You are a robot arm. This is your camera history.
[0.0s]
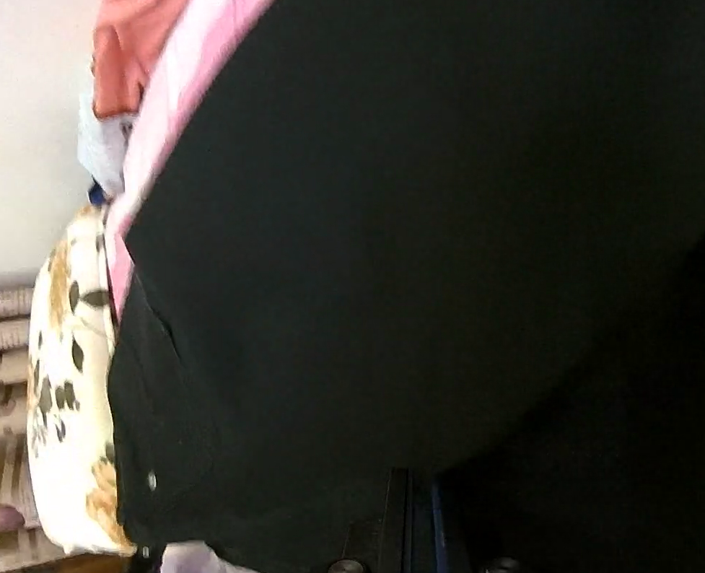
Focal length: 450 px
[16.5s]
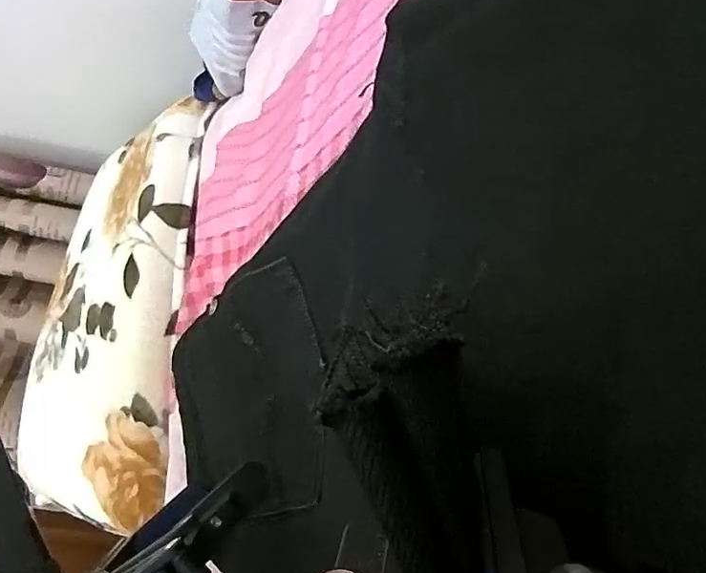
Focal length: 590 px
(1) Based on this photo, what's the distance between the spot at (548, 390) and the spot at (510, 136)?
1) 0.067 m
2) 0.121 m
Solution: 1)
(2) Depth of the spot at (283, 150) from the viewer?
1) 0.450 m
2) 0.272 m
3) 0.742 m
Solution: 1)
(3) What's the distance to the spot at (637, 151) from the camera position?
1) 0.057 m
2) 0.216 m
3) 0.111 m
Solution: 3)
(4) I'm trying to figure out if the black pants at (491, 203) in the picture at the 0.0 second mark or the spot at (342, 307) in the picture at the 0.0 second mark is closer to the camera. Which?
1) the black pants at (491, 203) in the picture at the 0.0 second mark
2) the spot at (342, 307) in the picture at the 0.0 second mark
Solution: 1)
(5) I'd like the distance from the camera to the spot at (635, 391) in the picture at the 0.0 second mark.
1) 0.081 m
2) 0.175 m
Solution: 1)
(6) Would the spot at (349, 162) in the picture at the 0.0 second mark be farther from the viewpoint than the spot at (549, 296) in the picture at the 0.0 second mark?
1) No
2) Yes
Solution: 2)
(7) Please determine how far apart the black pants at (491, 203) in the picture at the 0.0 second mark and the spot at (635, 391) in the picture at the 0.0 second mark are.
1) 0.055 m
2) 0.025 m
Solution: 1)
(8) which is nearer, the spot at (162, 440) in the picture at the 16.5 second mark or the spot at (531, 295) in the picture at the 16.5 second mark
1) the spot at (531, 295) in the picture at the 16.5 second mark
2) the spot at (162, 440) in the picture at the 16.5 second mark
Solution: 1)
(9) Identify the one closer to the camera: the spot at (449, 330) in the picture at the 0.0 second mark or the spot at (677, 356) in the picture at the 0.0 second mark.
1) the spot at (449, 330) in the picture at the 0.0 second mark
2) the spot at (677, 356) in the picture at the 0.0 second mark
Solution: 2)
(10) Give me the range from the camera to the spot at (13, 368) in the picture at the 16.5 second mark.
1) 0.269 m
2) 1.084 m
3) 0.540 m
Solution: 2)
